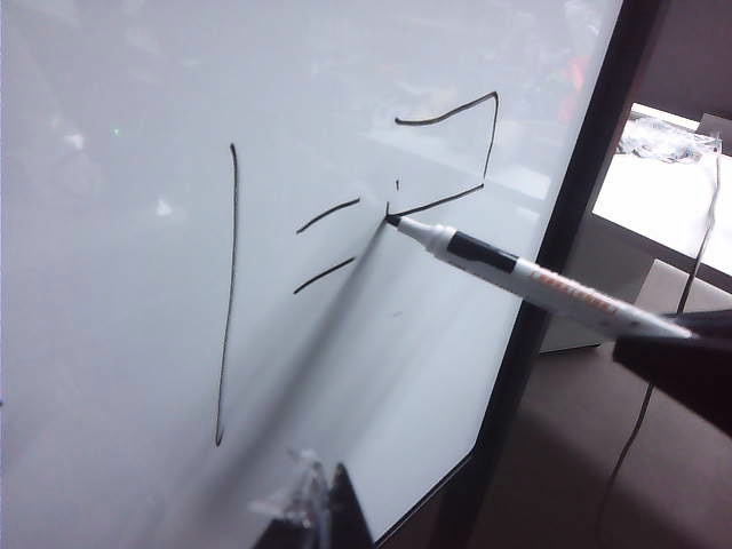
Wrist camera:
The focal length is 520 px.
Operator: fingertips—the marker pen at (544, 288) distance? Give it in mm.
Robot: Estimated at 142 mm.
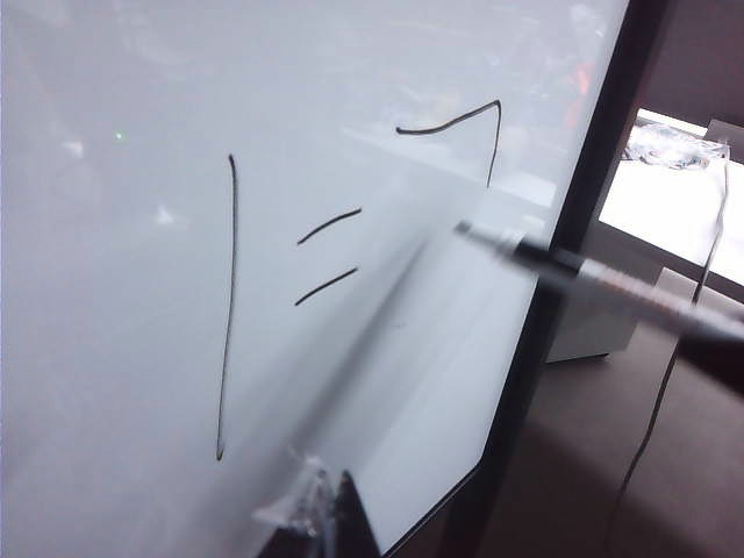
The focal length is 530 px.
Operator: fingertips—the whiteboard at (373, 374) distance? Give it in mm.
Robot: Estimated at 188 mm.
